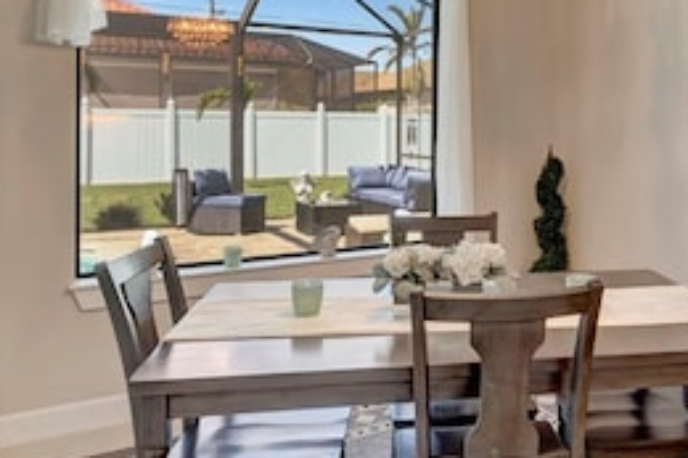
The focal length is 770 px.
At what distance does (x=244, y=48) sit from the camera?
422cm

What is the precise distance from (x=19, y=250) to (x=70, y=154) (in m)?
0.45

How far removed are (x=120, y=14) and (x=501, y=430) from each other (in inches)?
117

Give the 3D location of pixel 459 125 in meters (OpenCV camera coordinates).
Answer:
(0.68, -0.60, 4.40)

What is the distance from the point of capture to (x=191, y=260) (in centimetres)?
413

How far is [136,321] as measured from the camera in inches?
92.1

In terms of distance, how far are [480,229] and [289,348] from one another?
1236 millimetres

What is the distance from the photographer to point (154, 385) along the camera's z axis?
6.40 ft

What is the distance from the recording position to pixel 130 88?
157 inches

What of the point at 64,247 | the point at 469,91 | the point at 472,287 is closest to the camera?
the point at 472,287

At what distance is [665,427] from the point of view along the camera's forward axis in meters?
2.27

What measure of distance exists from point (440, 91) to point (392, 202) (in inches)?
28.5

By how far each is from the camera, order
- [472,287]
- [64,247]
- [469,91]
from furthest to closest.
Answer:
[469,91] > [64,247] > [472,287]

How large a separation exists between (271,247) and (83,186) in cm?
98

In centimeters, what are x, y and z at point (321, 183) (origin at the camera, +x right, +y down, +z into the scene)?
(-10, -27, 450)

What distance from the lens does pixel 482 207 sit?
15.2ft

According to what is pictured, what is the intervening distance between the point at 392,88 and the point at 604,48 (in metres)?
1.30

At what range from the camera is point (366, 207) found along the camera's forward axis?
4583 mm

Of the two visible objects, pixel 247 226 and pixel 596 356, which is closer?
pixel 596 356

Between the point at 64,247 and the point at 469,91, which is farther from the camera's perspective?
the point at 469,91

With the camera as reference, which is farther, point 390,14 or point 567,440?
point 390,14

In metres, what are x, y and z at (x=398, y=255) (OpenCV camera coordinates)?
(0.18, 0.07, 2.35)

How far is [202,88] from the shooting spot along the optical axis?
4186 mm
